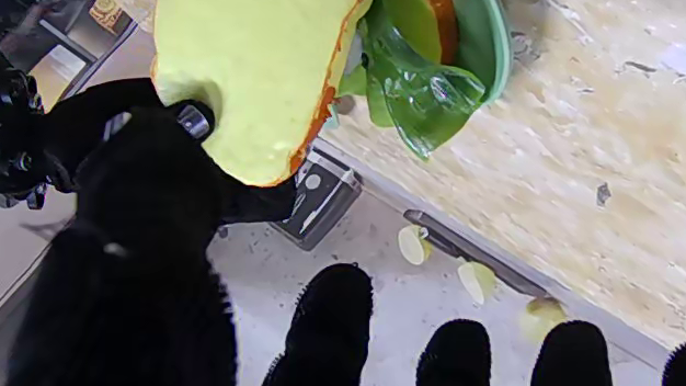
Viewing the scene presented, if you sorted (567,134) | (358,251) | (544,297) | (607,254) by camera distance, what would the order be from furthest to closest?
(358,251) → (544,297) → (607,254) → (567,134)

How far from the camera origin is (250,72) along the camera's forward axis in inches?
10.27

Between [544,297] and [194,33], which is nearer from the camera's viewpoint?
[194,33]

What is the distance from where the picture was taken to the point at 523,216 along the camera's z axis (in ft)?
1.466

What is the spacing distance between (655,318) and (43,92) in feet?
2.941

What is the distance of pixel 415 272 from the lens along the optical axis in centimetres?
64.6

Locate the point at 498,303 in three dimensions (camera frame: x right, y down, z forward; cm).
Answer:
(15.8, 11.2, 59.5)

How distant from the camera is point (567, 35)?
0.232 metres

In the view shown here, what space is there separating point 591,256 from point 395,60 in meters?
0.234

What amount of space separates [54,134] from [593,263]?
358mm

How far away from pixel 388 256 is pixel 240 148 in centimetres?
41.1

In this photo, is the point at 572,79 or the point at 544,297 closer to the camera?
the point at 572,79

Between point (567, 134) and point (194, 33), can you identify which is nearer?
point (194, 33)

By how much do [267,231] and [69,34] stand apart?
50.7 centimetres

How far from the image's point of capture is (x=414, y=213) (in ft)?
2.159

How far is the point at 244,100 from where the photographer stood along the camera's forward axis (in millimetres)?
267

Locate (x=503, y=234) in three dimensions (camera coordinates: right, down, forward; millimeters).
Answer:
(142, 36, 517)

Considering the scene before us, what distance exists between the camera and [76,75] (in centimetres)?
94.0

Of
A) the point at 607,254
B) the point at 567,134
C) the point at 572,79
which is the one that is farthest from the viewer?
the point at 607,254

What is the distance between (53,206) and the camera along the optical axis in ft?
2.751

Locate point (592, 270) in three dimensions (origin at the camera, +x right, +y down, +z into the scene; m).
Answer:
(0.189, 0.058, 0.439)

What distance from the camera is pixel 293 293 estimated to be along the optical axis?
69.1 cm

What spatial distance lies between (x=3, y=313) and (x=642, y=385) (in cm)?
75.3
